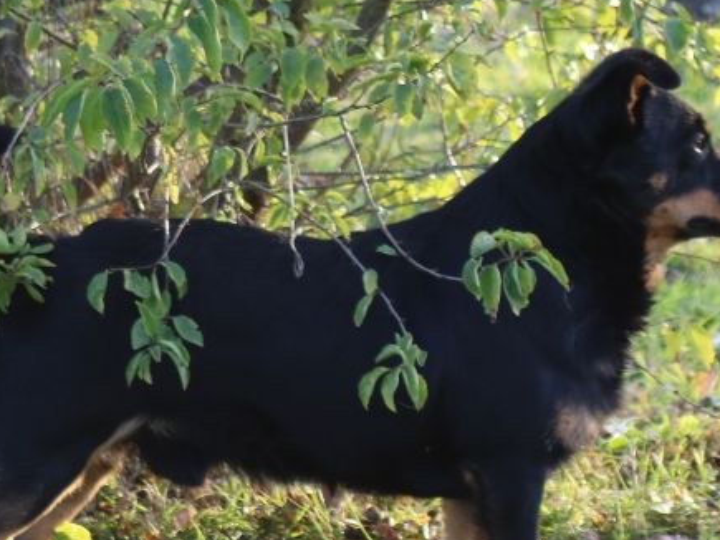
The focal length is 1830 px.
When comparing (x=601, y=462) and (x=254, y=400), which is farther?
(x=601, y=462)

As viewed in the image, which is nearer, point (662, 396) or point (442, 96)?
point (442, 96)

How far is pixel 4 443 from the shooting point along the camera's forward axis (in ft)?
16.7

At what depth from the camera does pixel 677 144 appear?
533cm

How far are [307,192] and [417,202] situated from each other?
0.50 m

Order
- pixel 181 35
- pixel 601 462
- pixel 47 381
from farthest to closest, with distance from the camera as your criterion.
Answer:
pixel 601 462
pixel 47 381
pixel 181 35

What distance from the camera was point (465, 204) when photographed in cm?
534

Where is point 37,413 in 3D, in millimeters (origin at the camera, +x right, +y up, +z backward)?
(-864, -386, -5043)

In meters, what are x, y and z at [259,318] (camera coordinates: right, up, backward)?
(-0.28, -0.13, -5.10)

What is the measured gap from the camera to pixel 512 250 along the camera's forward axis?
3957 mm

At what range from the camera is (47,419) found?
5044mm

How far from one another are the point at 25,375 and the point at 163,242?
1.71 ft

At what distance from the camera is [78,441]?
16.7 feet

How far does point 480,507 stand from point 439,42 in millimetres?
1416

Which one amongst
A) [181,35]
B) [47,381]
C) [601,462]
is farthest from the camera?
[601,462]

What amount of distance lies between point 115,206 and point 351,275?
3.43 feet

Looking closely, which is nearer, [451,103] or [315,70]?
[315,70]

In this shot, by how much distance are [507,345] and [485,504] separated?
0.45 metres

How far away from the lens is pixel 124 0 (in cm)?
579

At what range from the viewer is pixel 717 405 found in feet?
21.9

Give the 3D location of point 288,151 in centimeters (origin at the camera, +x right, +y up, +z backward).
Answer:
(-19, 31, -493)

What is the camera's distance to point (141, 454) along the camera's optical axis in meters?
5.29

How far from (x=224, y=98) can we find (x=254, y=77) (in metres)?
0.12
